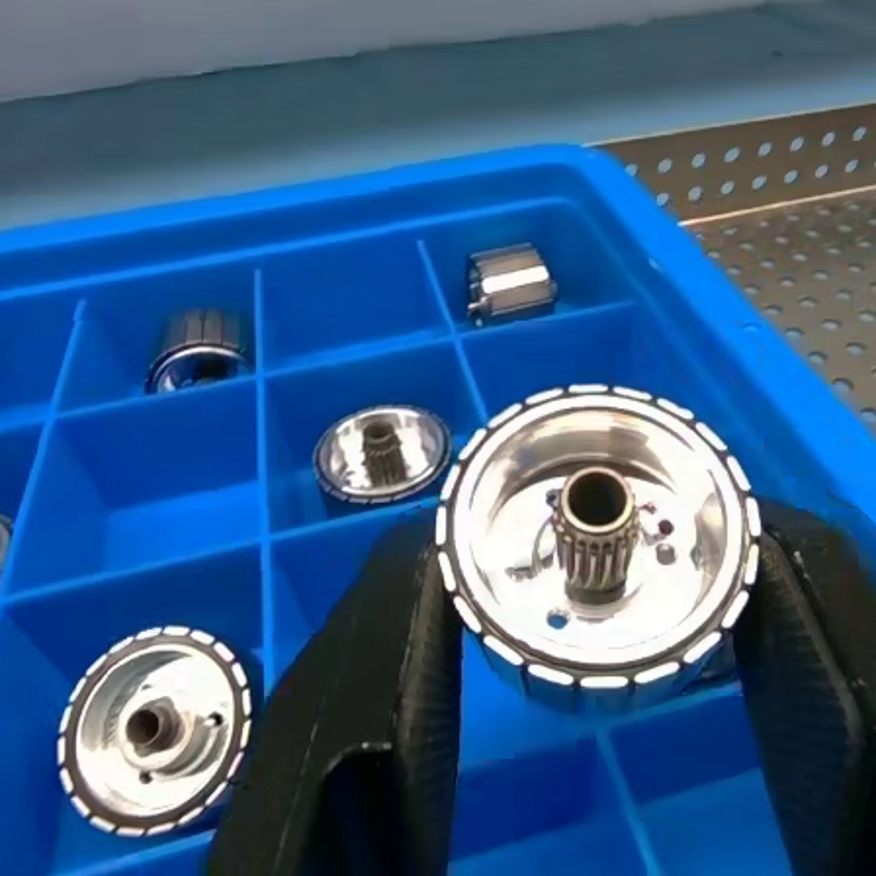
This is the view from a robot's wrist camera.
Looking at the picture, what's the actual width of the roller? 37 mm
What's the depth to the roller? 85 mm
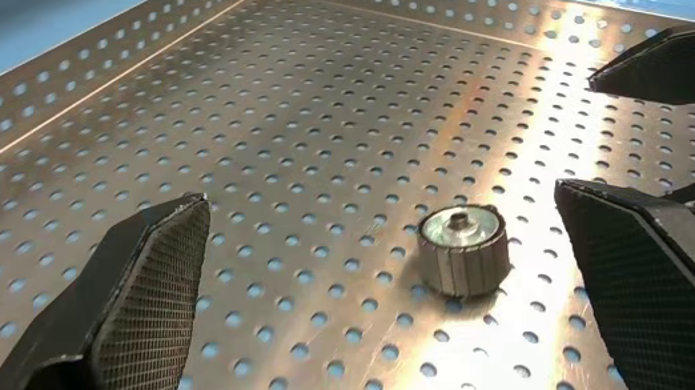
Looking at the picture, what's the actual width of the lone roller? 36 mm
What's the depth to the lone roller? 199 mm
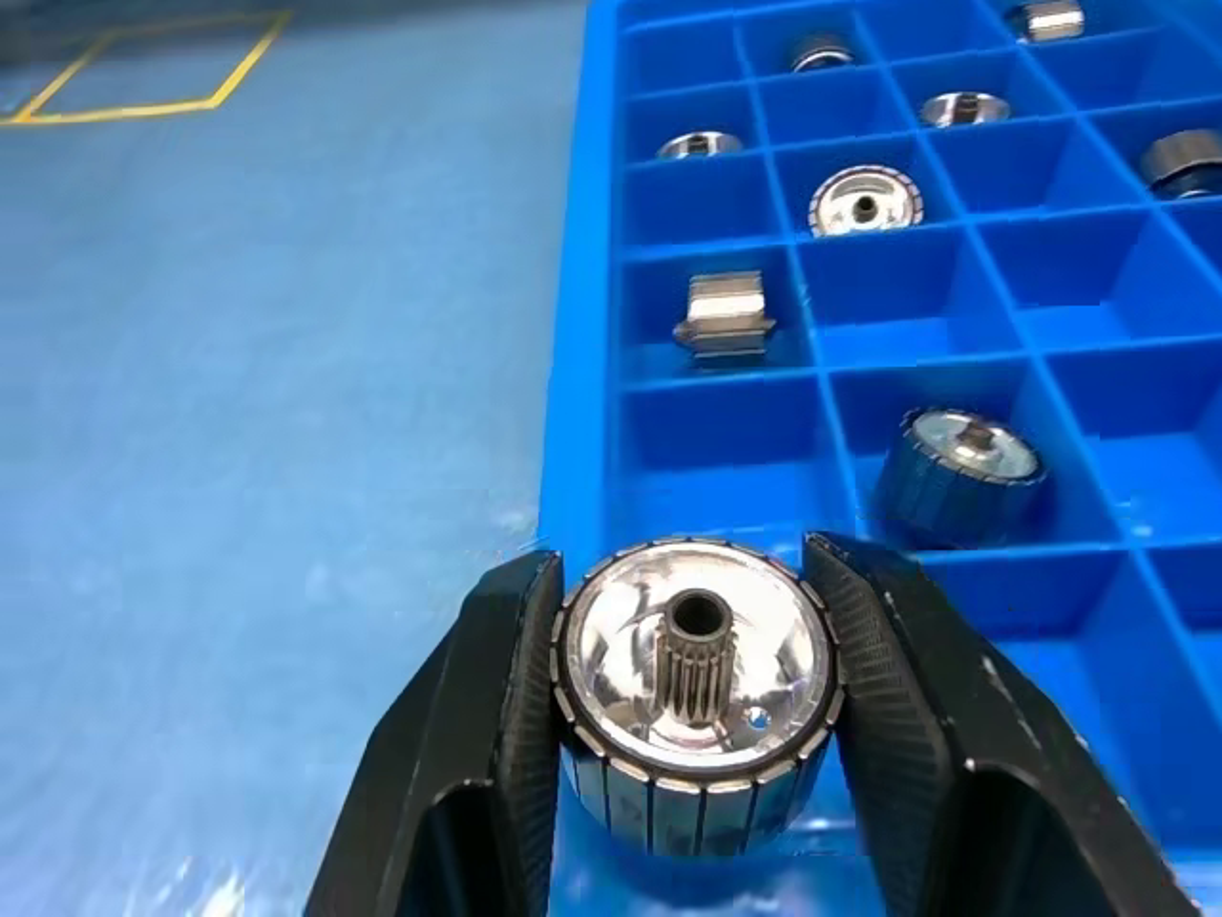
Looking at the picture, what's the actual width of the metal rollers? 33 mm
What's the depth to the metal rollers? 84 mm
